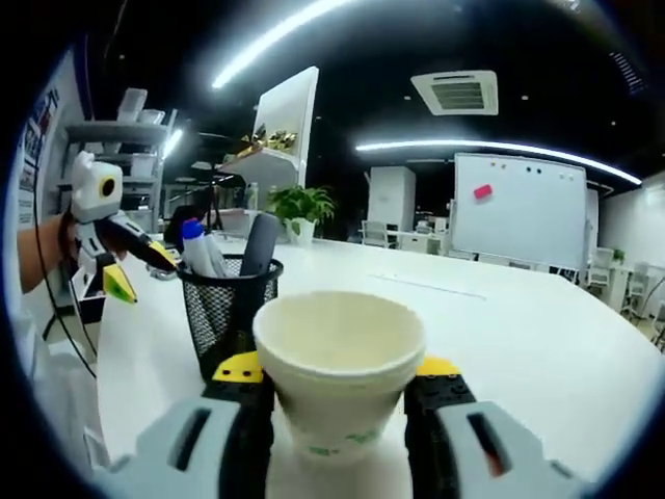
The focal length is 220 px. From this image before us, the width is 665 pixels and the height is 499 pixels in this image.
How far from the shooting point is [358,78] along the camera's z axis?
211.9cm

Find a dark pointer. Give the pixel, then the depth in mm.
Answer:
(258, 246), 176 mm

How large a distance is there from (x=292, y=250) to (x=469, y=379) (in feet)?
2.83

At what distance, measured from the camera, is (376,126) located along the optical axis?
3428 millimetres

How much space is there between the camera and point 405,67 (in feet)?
5.73

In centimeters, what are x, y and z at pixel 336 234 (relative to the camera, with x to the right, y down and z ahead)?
(-15.6, -39.0, 547.7)

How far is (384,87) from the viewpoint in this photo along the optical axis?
2.24 metres

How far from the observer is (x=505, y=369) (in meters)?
0.16

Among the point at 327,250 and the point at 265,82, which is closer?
the point at 327,250

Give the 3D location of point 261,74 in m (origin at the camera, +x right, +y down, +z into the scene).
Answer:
(-1.043, -2.261, 1.996)

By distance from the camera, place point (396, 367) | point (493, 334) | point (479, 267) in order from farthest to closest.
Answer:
1. point (479, 267)
2. point (493, 334)
3. point (396, 367)

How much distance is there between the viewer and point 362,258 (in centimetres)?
84.9

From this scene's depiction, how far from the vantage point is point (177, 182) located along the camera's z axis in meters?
5.00

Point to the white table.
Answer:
(540,353)

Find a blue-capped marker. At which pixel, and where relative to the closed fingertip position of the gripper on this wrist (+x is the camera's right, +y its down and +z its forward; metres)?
(194, 244), offset (-0.097, -0.058, -0.021)

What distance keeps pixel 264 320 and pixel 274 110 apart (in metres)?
1.95

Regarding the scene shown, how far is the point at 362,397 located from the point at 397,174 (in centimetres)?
581.4

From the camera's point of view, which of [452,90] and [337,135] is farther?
[337,135]

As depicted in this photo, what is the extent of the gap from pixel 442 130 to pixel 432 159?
1827 mm

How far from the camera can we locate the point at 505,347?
204mm

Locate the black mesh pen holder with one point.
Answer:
(227, 312)
